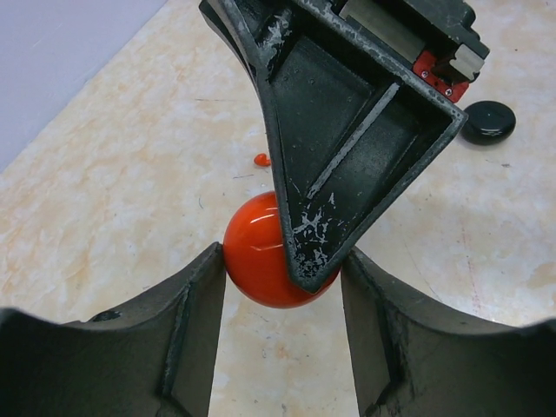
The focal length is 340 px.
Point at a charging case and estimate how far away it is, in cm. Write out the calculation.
Position in the image: (256, 251)
Endpoints: (234, 213), (307, 303)
Size in pixels = √((307 - 234)² + (303 - 213)²) = 116 px
Real size ≈ 4.6 cm
Depth = focal length × real size / size in pixels = 340 × 4.6 / 116 = 13.5 cm
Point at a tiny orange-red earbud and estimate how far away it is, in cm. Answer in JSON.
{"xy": [261, 159], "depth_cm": 37.4}
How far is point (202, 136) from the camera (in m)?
0.429
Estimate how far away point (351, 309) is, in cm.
13.0
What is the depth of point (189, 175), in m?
0.399
